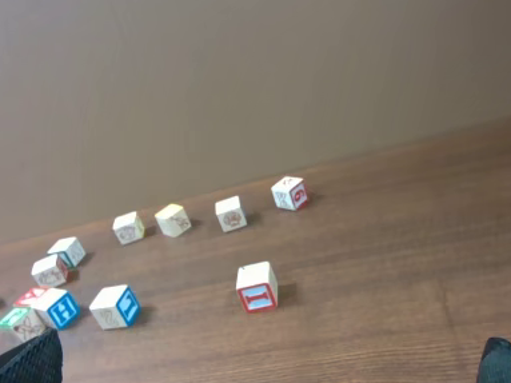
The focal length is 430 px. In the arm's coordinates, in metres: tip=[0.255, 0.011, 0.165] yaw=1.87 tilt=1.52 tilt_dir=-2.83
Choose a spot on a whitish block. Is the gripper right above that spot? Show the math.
Whitish block: pixel (116, 307)
Going straight down, the gripper lands: below the image
Offset right in the image: about -0.200 m
Offset up in the image: about 0.247 m
Image right, in the arm's axes = (cos(yaw), sin(yaw)) = (cos(1.87), sin(1.87)) = (-0.295, 0.956)
Image up, in the arm's axes = (-sin(yaw), cos(yaw)) = (-0.956, -0.295)
Move = offset right * image right + offset up * image up = -0.200 * (-0.295, 0.956) + 0.247 * (-0.956, -0.295) = (-0.177, -0.264) m
Goal = tip + move = (0.255, 0.011) + (-0.177, -0.264) = (0.078, -0.253) m
Distance to move = sqrt((-0.177)^2 + (-0.264)^2) = 0.318 m
Lined up (within 0.02 m)? 0.318 >= 0.02, so no
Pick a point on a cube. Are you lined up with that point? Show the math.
Cube: pixel (255, 275)
Going straight down, the gripper lands: below the image
Offset right in the image: about -0.060 m
Offset up in the image: about 0.240 m
Image right, in the arm's axes = (cos(yaw), sin(yaw)) = (cos(1.87), sin(1.87)) = (-0.295, 0.956)
Image up, in the arm's axes = (-sin(yaw), cos(yaw)) = (-0.956, -0.295)
Move = offset right * image right + offset up * image up = -0.060 * (-0.295, 0.956) + 0.240 * (-0.956, -0.295) = (-0.212, -0.128) m
Goal = tip + move = (0.255, 0.011) + (-0.212, -0.128) = (0.043, -0.117) m
Distance to move = sqrt((-0.212)^2 + (-0.128)^2) = 0.248 m
Lined up (within 0.02 m)? 0.248 >= 0.02, so no
